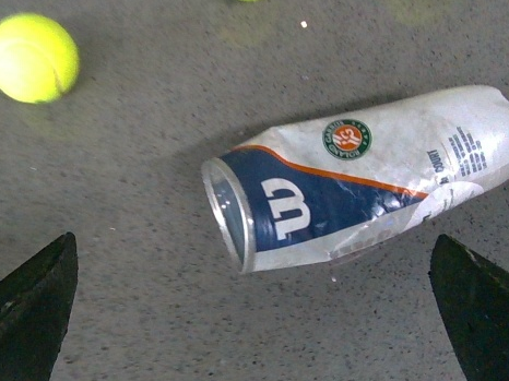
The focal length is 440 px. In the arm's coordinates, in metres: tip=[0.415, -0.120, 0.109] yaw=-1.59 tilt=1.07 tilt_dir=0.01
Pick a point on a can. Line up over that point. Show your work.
Can: pixel (317, 190)
Going straight down, the gripper lands at: (230, 360)
Error right in the picture ≈ 0.049 m
Error up in the picture ≈ 0.082 m
Picture right, in the arm's axes = (cos(yaw), sin(yaw)) = (cos(-1.59), sin(-1.59)) = (-0.019, -1.000)
Picture up, in the arm's axes = (-sin(yaw), cos(yaw)) = (1.000, -0.019)
Move = error right · picture right + error up · picture up = 0.049 · (-0.019, -1.000) + 0.082 · (1.000, -0.019) = (0.081, -0.051) m
Target = tip + move = (0.415, -0.120) + (0.081, -0.051) = (0.496, -0.171) m
Distance to move = √(0.081² + (-0.051)²) = 0.096 m
Lined up already (within 0.02 m)? 0.096 ≥ 0.02, so no
